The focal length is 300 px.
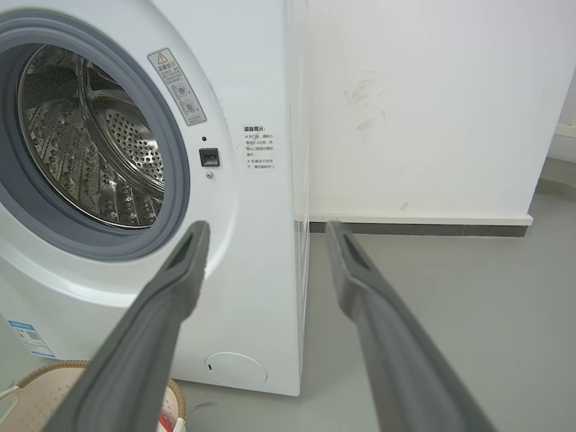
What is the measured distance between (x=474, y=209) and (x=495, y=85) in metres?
0.367

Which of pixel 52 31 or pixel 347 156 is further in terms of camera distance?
pixel 347 156

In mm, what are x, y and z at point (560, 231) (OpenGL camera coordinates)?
(891, -52, -1011)

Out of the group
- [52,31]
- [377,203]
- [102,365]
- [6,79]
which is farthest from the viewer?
[377,203]

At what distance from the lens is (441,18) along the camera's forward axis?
0.735m

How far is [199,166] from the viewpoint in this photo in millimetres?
354

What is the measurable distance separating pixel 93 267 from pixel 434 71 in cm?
90.6

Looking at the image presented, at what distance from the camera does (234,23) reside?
260 mm

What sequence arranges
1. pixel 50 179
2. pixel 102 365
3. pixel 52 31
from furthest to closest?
pixel 50 179 → pixel 52 31 → pixel 102 365

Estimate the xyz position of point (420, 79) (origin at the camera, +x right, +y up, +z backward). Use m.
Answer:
(0.350, 0.364, -0.807)

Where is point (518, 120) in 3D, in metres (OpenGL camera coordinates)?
(0.624, 0.258, -0.832)

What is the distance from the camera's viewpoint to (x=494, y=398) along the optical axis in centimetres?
56.4

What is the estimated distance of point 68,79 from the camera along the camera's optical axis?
61.9 centimetres

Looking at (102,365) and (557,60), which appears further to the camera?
(557,60)

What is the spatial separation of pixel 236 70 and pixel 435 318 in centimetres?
71.5

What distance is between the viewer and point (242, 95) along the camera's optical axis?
0.949 ft

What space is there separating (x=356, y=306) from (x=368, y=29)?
2.820ft

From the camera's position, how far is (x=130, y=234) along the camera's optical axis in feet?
1.629

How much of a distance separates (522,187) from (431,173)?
268 millimetres

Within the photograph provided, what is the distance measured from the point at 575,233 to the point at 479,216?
1.091 ft

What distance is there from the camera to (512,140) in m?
0.858

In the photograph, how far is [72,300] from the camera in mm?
482

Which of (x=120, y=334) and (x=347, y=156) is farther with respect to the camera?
(x=347, y=156)
